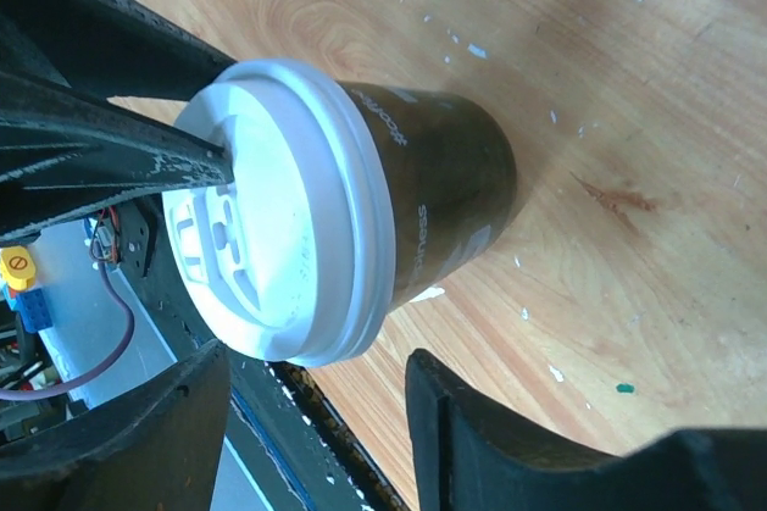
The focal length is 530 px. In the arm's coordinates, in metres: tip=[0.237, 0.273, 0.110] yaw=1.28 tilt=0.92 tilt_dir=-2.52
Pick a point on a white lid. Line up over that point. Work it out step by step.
White lid: at (283, 243)
Going straight down, the gripper lands at: (316, 353)
Error right in the image ≈ -0.003 m
Error up in the image ≈ 0.034 m
Image right, in the arm's axes = (cos(yaw), sin(yaw)) = (cos(1.28), sin(1.28)) = (0.287, 0.958)
Image up, in the arm's axes = (-sin(yaw), cos(yaw)) = (-0.958, 0.287)
Move = error right · image right + error up · image up = -0.003 · (0.287, 0.958) + 0.034 · (-0.958, 0.287) = (-0.033, 0.007) m
Goal = tip + move = (0.237, 0.273) + (-0.033, 0.007) = (0.204, 0.280) m
Length of the move = √((-0.033)² + 0.007²) = 0.034 m
Lined up to begin with (within 0.02 m)? 0.034 ≥ 0.02, so no
